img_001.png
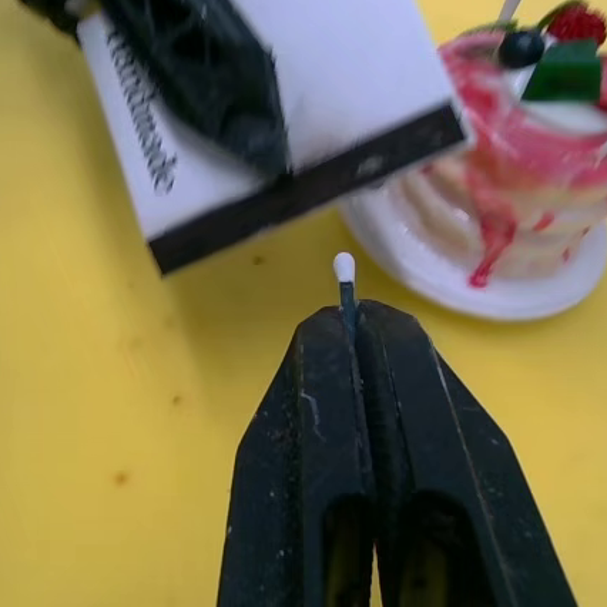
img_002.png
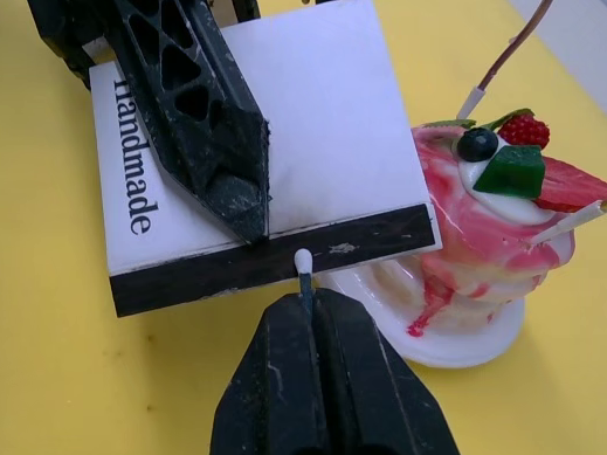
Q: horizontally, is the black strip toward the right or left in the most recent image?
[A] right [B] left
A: [B]
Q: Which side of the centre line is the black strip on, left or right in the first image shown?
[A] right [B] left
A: [A]
